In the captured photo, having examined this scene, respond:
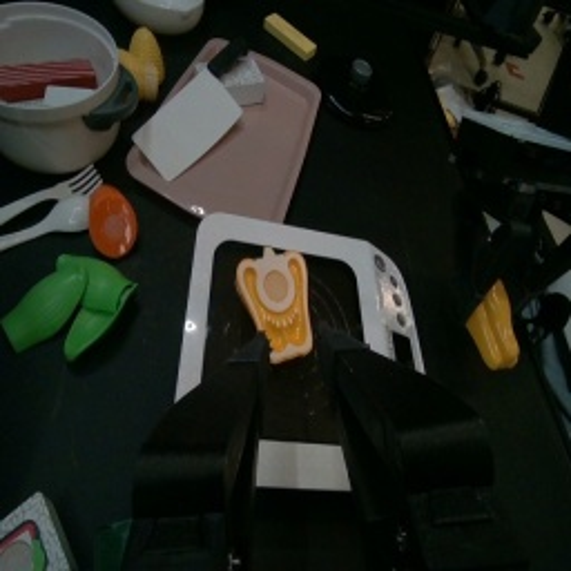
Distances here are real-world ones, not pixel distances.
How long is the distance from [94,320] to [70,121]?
0.119 meters

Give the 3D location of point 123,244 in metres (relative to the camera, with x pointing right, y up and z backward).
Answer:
(-0.124, 0.025, -0.265)

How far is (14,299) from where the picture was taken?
0.793 ft

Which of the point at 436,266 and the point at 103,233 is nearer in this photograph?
the point at 103,233

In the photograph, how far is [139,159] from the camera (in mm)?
313

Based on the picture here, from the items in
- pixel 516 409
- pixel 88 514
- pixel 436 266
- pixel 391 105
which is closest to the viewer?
pixel 88 514

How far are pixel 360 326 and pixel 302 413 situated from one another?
2.72 inches

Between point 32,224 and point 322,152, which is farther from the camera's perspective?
point 322,152

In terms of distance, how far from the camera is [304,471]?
206mm

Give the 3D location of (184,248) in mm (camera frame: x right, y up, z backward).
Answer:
(-86, 25, -292)

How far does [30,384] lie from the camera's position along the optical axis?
221 millimetres

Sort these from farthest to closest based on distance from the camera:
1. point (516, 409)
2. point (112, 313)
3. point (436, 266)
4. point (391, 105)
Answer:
point (391, 105)
point (436, 266)
point (516, 409)
point (112, 313)

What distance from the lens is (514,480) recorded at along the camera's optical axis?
10.61 inches

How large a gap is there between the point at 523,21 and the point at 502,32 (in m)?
0.033

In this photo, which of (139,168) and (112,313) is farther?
(139,168)

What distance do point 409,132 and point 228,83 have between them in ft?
0.762

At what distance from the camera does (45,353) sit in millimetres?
231

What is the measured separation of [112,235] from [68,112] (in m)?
0.076

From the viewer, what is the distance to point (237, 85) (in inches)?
14.70

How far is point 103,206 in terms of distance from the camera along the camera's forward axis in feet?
0.849

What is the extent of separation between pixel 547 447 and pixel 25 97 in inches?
19.18

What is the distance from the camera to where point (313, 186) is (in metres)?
0.363

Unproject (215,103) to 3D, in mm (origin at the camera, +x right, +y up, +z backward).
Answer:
(-72, 139, -350)
